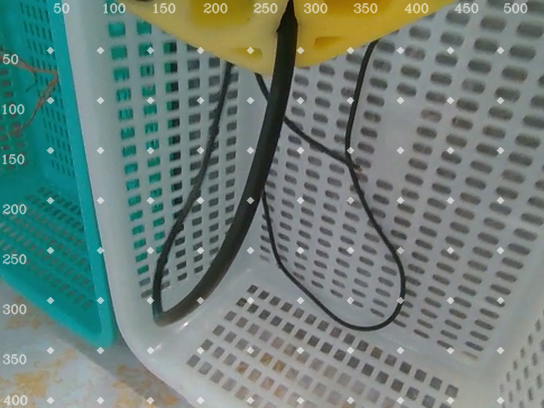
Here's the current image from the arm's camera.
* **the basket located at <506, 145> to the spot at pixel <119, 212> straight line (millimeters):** 208
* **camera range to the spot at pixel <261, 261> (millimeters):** 344
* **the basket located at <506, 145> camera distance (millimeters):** 210
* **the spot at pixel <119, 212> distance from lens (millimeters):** 254
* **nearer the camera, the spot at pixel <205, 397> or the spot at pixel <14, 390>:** spot at pixel <205, 397>
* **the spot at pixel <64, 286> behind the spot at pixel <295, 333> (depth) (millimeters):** 62
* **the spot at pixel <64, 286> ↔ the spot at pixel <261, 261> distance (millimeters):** 171
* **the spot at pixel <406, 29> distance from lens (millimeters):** 216
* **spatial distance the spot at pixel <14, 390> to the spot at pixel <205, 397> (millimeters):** 162
